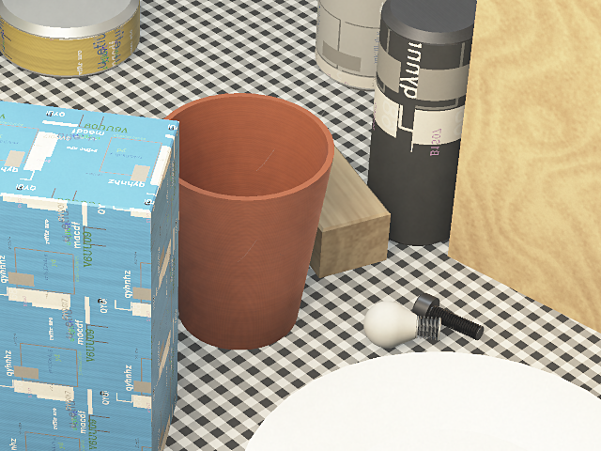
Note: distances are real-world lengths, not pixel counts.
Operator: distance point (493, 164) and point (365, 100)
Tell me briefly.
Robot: Best guess: 18 centimeters.
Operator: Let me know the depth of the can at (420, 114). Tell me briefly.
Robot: The camera is 100 centimeters from the can at (420, 114).
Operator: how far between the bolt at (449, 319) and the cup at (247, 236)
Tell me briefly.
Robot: Straight line: 13 centimeters.
